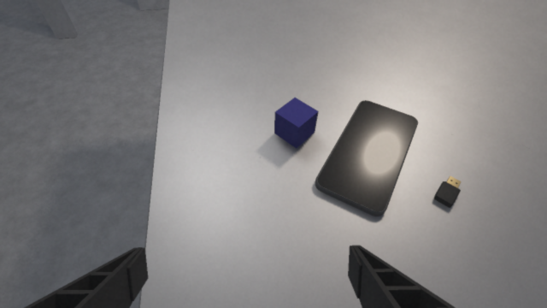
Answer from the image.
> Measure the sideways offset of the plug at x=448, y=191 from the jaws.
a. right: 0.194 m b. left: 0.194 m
a. right: 0.194 m
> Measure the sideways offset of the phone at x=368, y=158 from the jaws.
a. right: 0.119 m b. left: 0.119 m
a. right: 0.119 m
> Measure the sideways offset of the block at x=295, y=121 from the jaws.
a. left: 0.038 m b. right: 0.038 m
b. right: 0.038 m
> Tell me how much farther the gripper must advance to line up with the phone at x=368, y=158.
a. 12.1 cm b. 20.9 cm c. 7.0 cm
b. 20.9 cm
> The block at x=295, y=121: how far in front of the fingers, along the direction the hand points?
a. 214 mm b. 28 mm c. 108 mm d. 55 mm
a. 214 mm
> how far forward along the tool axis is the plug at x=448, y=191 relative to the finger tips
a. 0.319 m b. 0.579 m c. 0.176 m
c. 0.176 m
